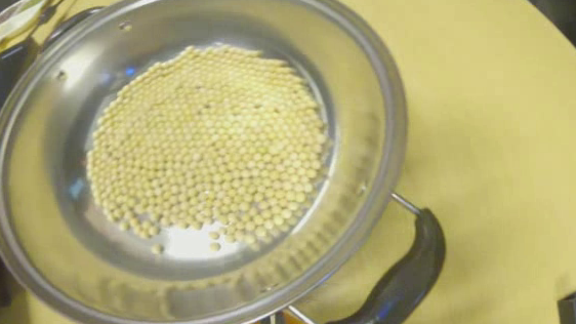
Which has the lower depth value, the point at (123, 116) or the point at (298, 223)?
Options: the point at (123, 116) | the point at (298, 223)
the point at (298, 223)
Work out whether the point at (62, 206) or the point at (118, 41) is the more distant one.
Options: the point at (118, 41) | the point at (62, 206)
the point at (118, 41)
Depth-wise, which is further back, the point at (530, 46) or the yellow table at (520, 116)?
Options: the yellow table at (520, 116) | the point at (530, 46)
the point at (530, 46)
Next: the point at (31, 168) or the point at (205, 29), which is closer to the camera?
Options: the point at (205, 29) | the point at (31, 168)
the point at (31, 168)
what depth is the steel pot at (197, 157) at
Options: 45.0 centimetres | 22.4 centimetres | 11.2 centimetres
22.4 centimetres
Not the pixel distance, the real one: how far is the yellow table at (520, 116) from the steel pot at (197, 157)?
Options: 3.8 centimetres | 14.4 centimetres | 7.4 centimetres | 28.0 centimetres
28.0 centimetres
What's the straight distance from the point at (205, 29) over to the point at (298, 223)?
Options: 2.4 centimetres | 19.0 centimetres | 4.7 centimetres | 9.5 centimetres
19.0 centimetres
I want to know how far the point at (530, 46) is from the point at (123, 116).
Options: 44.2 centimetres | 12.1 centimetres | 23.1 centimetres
44.2 centimetres
